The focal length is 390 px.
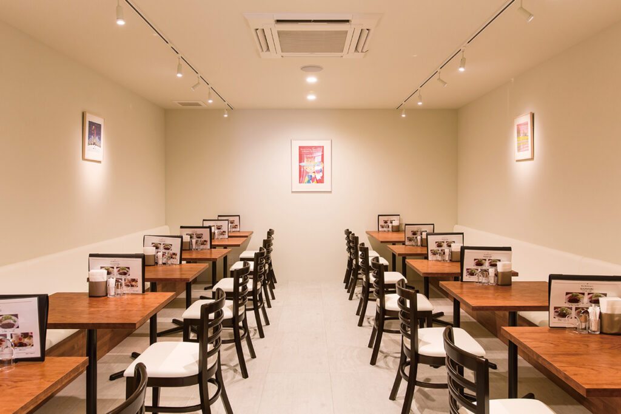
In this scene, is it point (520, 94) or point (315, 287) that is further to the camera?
point (315, 287)

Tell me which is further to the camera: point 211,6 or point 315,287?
point 315,287

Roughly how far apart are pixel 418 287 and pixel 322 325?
253 centimetres

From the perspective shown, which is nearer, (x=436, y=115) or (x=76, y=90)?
(x=76, y=90)

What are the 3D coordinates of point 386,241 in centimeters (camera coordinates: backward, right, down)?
(-581, 112, 51)

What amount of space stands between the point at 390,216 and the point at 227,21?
4.53 m

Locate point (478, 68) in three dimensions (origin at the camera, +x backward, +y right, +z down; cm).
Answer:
(-470, 201, -165)

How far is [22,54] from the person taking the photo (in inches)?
139

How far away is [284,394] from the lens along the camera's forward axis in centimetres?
299

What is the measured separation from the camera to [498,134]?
219 inches

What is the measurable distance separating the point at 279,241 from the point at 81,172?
3.50 metres

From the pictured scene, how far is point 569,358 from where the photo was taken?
5.96 feet

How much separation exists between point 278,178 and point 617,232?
4.95 m

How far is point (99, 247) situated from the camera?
4668mm

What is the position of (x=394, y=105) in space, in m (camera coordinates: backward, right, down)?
(-6.81, 1.46, -1.75)

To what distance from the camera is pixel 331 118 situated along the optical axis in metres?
7.06

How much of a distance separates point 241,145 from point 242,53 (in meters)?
3.01

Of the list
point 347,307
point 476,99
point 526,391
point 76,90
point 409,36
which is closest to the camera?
point 526,391

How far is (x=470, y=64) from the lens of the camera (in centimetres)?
455

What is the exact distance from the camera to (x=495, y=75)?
4977mm

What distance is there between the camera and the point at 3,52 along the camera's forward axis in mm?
3318

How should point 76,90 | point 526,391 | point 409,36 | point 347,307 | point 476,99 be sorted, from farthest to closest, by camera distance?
point 476,99
point 347,307
point 76,90
point 409,36
point 526,391

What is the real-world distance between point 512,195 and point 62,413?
5.27 m
